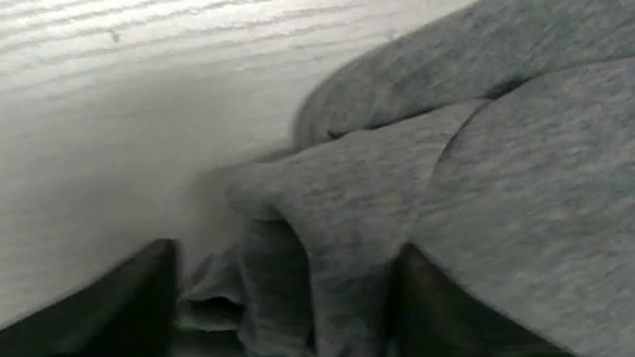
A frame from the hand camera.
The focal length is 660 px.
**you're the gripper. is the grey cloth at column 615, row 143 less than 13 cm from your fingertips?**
yep

